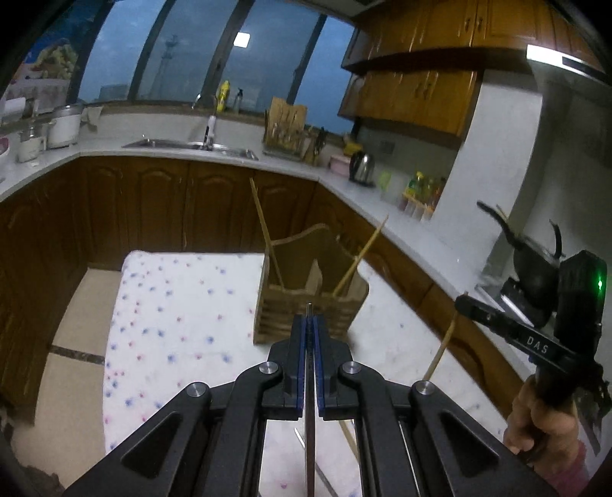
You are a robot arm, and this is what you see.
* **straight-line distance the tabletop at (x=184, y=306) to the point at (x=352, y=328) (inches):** 12.2
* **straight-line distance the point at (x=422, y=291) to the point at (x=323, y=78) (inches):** 73.3
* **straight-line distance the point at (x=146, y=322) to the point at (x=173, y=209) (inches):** 39.6
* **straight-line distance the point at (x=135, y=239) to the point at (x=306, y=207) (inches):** 41.0
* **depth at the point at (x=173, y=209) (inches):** 43.3
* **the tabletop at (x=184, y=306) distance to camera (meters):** 0.353
